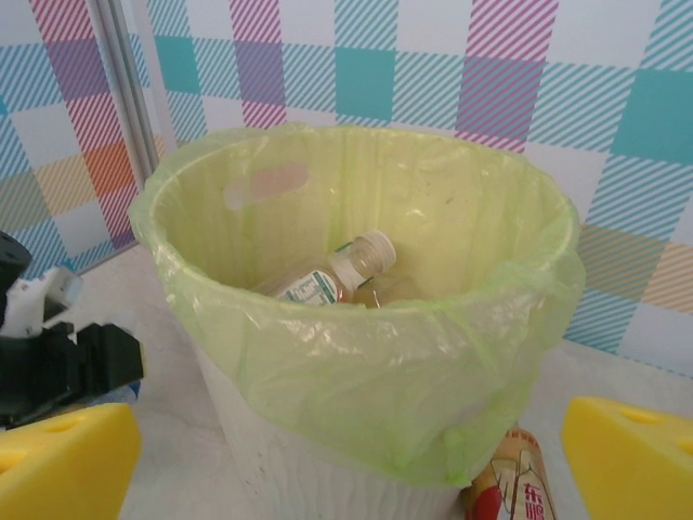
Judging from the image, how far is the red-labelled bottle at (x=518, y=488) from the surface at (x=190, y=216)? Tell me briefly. About 34.0 cm, straight-line.
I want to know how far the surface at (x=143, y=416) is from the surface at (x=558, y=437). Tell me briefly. Around 46.1 cm, point to point.
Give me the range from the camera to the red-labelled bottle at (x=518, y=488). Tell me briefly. Maybe 34.9 cm.
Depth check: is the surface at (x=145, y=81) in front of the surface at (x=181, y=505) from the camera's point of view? no
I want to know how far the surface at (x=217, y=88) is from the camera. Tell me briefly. 69.5 cm, roughly.
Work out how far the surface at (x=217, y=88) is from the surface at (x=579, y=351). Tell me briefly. My estimate is 67.4 cm.
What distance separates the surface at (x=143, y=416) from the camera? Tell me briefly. Approximately 48.0 cm.
